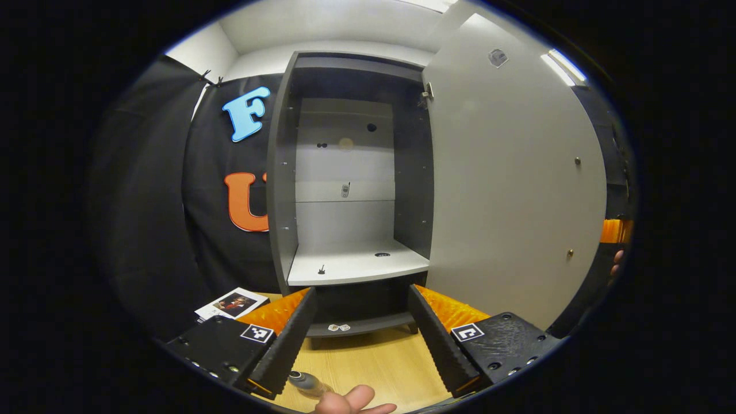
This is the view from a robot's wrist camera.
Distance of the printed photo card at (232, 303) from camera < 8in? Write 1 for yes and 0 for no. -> 0
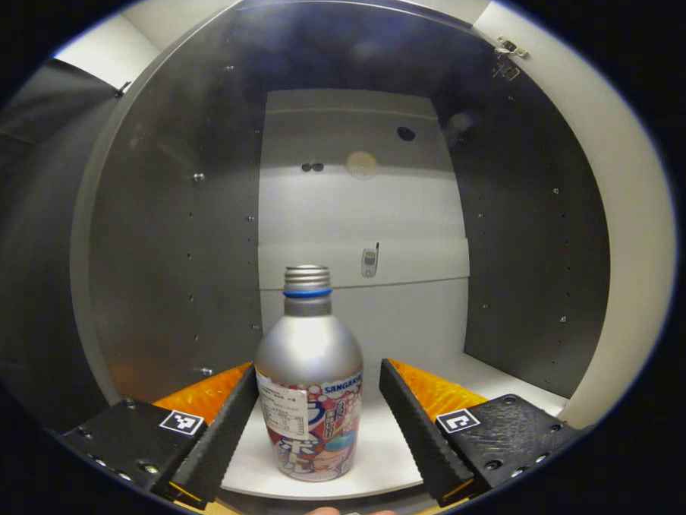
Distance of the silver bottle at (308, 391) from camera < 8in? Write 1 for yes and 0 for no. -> 1
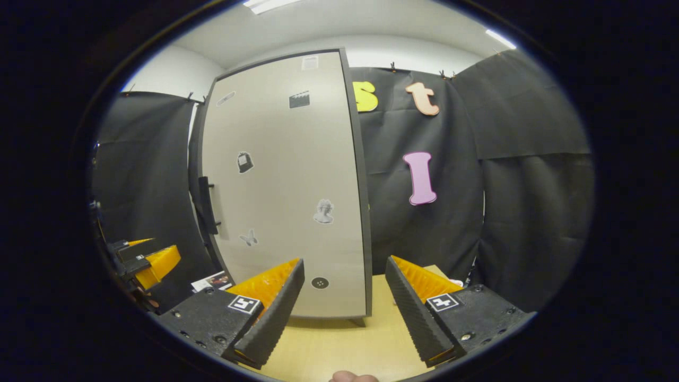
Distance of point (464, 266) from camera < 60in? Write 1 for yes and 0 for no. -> 1
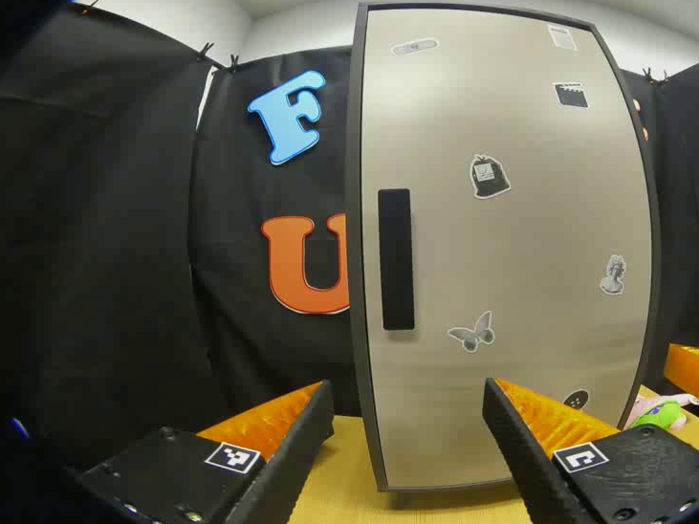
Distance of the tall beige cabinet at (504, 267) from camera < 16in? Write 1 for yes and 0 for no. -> 1
